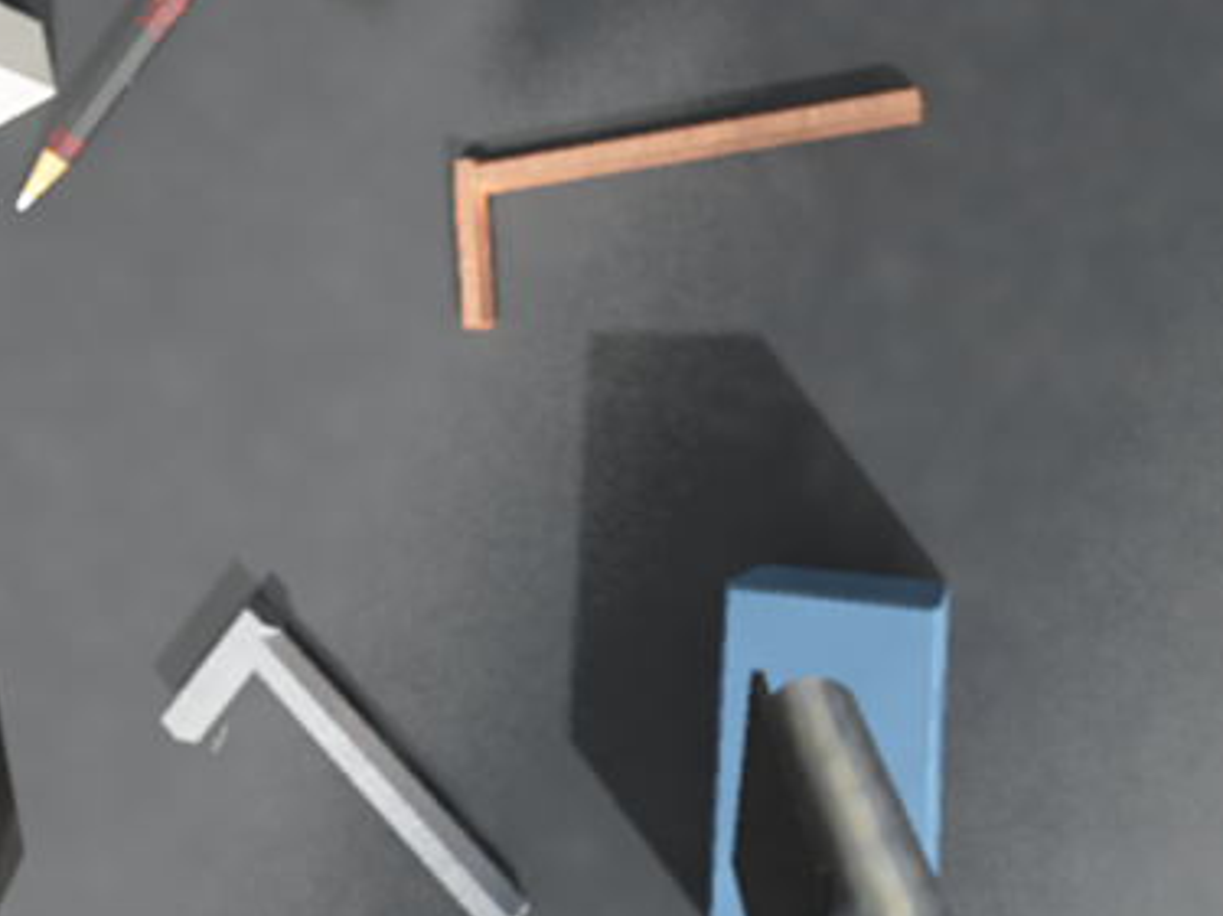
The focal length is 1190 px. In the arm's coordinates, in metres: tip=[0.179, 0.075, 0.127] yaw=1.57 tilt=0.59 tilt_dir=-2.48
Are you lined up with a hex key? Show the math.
Hex key: pixel (350, 751)
Where the gripper would land: (679, 613)
Error right in the image ≈ -0.059 m
Error up in the image ≈ -0.027 m
Image right, in the arm's axes = (cos(yaw), sin(yaw)) = (cos(1.57), sin(1.57)) = (0.001, 1.000)
Image up, in the arm's axes = (-sin(yaw), cos(yaw)) = (-1.000, 0.001)
Move = error right × image right + error up × image up = -0.059 × (0.001, 1.000) + (-0.027) × (-1.000, 0.001) = (0.027, -0.059) m
Target = tip + move = (0.179, 0.075) + (0.027, -0.059) = (0.206, 0.016) m
Distance to move = √(0.027² + (-0.059)²) = 0.065 m
Lined up (within 0.02 m)? 0.065 ≥ 0.02, so no
